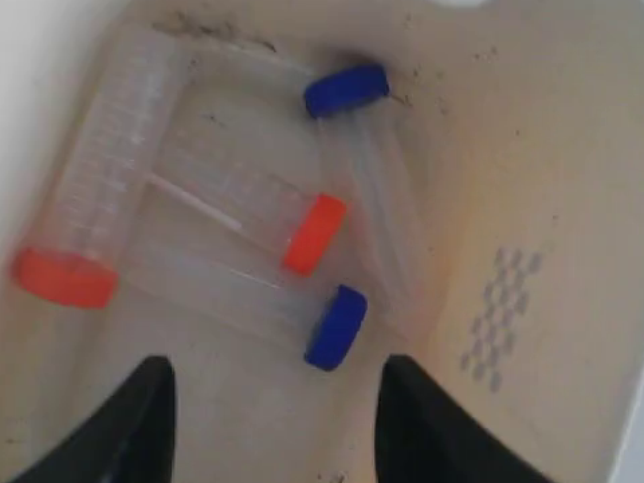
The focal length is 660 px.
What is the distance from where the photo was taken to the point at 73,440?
0.276ft

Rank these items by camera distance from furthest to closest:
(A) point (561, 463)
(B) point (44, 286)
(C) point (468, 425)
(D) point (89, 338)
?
(D) point (89, 338), (B) point (44, 286), (A) point (561, 463), (C) point (468, 425)

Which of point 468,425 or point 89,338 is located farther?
point 89,338

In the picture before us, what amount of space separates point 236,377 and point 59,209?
0.103m

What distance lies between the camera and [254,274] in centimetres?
29.1

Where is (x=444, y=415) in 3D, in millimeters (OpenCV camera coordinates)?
(18, 25, 99)

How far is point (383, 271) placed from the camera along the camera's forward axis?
0.295 meters

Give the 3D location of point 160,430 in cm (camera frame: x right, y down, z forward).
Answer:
(-2.4, 2.8, 9.9)

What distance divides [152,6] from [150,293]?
12.2 centimetres

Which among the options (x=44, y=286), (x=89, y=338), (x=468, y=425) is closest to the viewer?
(x=468, y=425)

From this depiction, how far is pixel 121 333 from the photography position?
0.937 feet

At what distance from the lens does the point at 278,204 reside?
29.4cm

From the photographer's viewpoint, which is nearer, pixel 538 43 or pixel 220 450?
pixel 538 43

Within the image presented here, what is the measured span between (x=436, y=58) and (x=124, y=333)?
0.172 metres

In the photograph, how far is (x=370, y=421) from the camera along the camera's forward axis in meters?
0.291

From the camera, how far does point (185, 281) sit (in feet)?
0.947

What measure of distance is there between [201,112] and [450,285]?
0.437 feet

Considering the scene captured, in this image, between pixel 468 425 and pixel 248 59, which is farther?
pixel 248 59

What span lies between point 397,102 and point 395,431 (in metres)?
0.205

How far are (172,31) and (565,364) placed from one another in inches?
7.27

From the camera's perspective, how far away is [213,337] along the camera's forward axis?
288mm

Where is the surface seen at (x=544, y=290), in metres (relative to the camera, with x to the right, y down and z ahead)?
(0.067, 0.015, 0.205)

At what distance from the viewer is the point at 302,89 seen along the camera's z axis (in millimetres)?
295
